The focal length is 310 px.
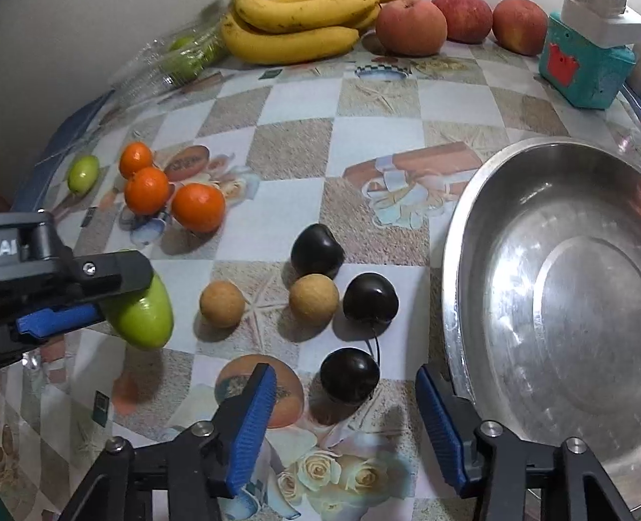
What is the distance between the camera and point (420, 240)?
0.167 meters

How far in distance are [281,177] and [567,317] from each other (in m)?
0.203

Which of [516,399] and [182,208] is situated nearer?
[516,399]

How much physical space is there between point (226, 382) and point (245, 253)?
79mm

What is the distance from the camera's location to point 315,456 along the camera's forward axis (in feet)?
0.426

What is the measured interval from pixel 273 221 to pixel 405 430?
0.144 meters

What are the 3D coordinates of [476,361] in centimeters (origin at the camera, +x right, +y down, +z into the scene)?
(6.9, 4.4, 11.8)

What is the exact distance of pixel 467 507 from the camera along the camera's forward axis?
10.0cm

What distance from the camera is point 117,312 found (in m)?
0.117

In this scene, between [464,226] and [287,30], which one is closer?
[464,226]

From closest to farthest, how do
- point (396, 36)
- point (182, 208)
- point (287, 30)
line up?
point (182, 208) < point (396, 36) < point (287, 30)

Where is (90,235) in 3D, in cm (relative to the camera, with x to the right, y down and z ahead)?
(-23.2, -3.2, 24.4)

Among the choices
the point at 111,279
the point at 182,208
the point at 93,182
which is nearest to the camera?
the point at 111,279

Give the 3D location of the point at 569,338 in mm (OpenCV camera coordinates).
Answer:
(137, 39, 123)

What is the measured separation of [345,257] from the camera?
16.2 cm

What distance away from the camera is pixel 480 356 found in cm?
12.4

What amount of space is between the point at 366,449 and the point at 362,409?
0.82 inches

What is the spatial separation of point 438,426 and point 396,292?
8.5 cm

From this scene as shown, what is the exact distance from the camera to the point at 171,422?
15.0 centimetres

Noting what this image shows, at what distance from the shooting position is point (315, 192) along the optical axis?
19.5cm

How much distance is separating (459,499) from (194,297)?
192 millimetres

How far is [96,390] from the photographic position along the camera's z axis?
170mm

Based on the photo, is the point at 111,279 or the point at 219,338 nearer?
the point at 111,279
